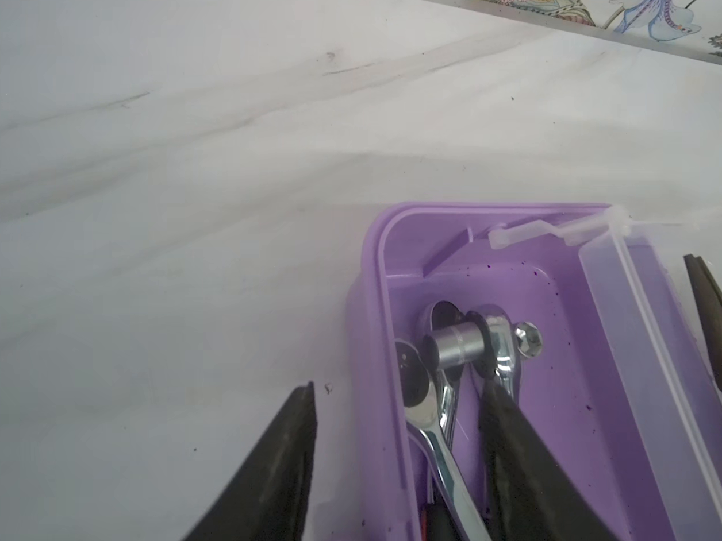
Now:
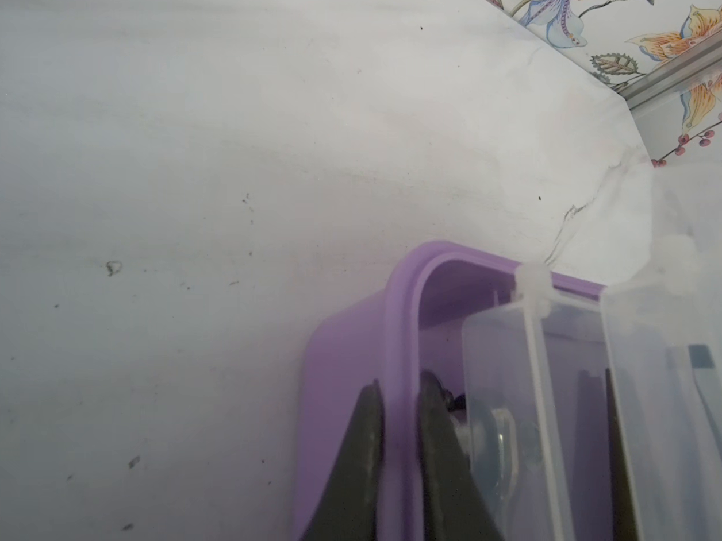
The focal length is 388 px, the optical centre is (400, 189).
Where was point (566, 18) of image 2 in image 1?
[670, 13]
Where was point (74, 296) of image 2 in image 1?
hidden
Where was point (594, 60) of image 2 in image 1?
[714, 40]
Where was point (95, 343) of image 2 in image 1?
[329, 442]
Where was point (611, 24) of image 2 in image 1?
out of view
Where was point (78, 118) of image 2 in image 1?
[291, 285]
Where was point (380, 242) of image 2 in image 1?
hidden
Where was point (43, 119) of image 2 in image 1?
[274, 293]
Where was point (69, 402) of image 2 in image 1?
[323, 483]
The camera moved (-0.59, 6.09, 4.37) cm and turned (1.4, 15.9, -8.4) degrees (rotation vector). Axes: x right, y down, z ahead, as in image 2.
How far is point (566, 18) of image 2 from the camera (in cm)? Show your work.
Match in image 1: (670, 13)
Lens distortion: small, but non-square pixels can throw off triangulation
Depth ≈ 50.2 cm
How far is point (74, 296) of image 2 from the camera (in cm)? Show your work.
Match in image 1: hidden, so can't triangulate
Depth ≈ 11.3 cm
